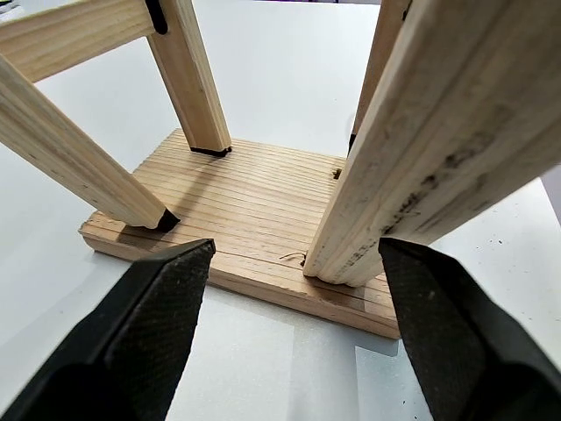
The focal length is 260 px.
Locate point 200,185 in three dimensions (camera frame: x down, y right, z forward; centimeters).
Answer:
(-3.7, -7.7, 23.0)

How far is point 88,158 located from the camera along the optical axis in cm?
13.7

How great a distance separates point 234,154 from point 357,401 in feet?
0.712

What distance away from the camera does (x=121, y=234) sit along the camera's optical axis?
19.5 cm

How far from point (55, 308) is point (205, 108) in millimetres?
186

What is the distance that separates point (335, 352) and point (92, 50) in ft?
0.757

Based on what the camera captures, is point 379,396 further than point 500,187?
Yes

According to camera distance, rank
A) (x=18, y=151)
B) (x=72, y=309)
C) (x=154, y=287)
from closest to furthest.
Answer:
1. (x=154, y=287)
2. (x=18, y=151)
3. (x=72, y=309)

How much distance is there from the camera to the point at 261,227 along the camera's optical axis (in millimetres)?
201

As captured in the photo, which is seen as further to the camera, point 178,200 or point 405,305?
point 178,200

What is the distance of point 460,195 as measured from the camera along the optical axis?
0.075 meters

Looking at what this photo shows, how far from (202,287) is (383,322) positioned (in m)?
0.116

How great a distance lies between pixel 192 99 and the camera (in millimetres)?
214

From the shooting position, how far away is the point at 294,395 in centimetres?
15.4

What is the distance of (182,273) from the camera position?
76 mm

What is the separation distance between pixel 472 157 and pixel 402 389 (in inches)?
5.70

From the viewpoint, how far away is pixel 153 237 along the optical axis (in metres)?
0.194

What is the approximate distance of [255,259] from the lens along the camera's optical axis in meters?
0.183

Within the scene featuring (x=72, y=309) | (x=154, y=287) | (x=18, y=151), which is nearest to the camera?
(x=154, y=287)

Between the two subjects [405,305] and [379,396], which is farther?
[379,396]

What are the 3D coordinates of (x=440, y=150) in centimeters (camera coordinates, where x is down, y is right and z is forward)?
(-1.9, 3.7, 6.4)

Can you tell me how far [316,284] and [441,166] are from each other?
0.381 ft

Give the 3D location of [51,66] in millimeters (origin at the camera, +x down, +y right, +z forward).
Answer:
(-83, -123, 135)
